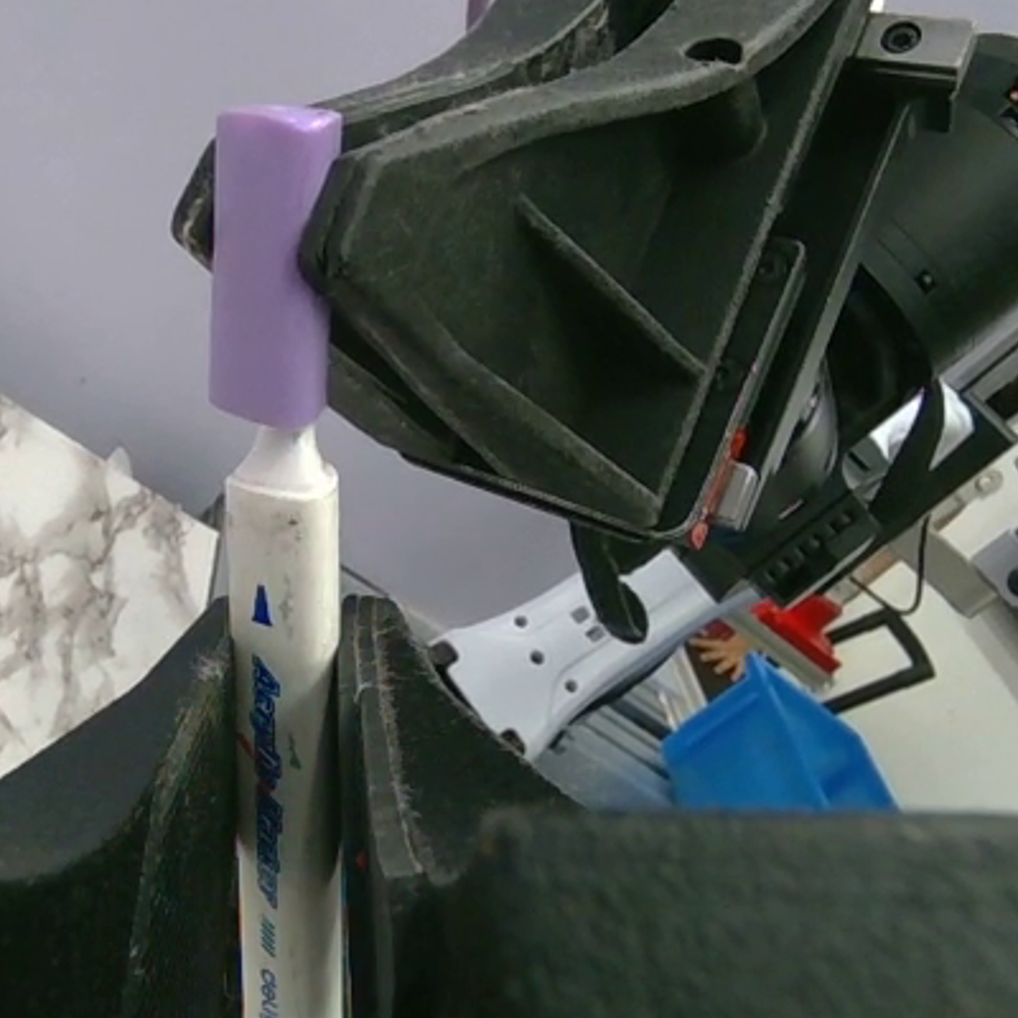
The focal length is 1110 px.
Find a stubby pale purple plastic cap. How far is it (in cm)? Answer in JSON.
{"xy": [273, 138], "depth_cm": 10.2}
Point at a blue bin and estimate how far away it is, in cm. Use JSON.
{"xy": [762, 757], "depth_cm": 82.3}
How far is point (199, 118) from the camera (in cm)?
62.2
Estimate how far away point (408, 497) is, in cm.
77.0
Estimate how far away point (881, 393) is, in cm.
26.3
